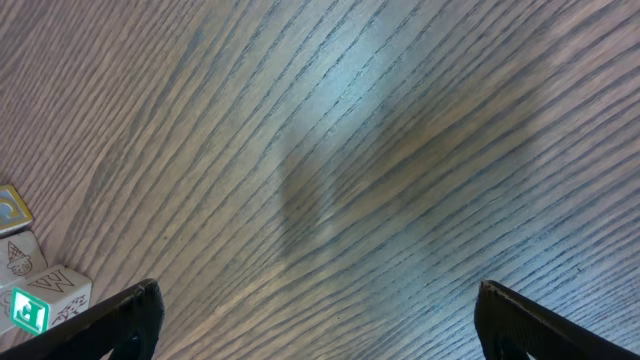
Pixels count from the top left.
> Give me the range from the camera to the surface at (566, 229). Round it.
15 centimetres
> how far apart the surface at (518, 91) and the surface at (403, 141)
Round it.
5 centimetres
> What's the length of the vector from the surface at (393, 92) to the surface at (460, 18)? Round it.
4 centimetres
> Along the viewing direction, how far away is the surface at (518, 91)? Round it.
15 centimetres
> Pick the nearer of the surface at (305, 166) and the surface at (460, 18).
the surface at (460, 18)
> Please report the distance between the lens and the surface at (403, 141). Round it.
16 centimetres
